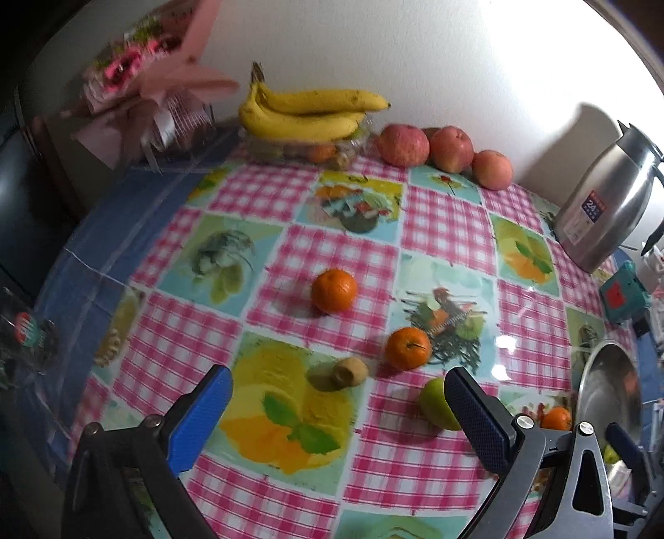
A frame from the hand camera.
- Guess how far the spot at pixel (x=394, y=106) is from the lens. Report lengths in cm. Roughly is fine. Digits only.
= 33
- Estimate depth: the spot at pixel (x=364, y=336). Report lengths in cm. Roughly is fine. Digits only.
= 22
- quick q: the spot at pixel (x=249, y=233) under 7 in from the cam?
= No.
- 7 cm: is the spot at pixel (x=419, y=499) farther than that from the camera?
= Yes.
